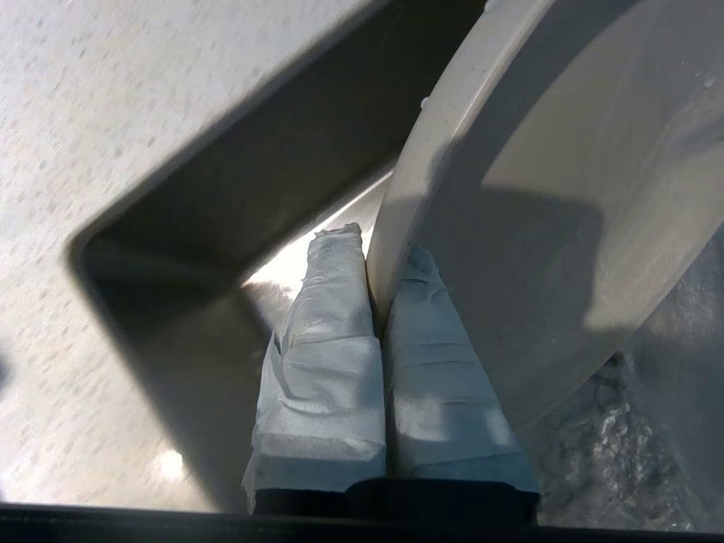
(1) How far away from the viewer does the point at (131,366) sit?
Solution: 24.8cm
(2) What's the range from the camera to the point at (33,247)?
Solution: 25.1cm
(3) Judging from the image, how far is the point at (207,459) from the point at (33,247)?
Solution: 15.0cm
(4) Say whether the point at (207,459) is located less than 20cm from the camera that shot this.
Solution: no
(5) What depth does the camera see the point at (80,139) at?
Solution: 25.2cm
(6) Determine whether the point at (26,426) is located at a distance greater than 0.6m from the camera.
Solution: no
